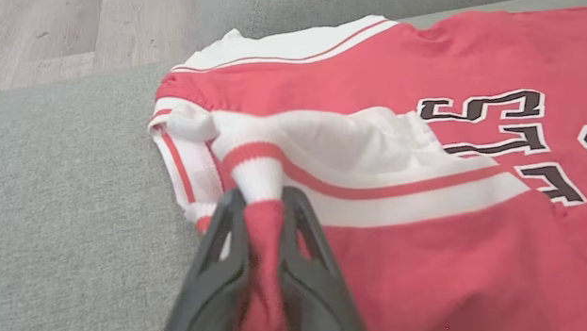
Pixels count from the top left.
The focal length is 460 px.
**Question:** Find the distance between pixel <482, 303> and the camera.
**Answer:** about 13.6cm

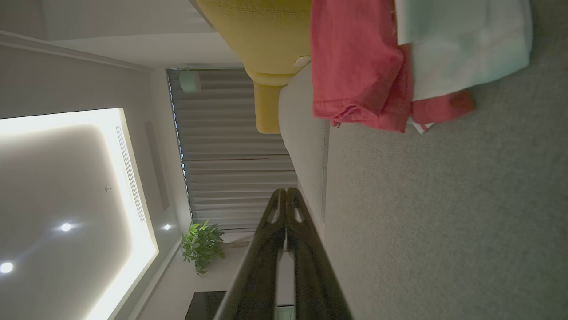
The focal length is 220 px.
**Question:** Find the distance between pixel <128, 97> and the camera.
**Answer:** about 295.9cm

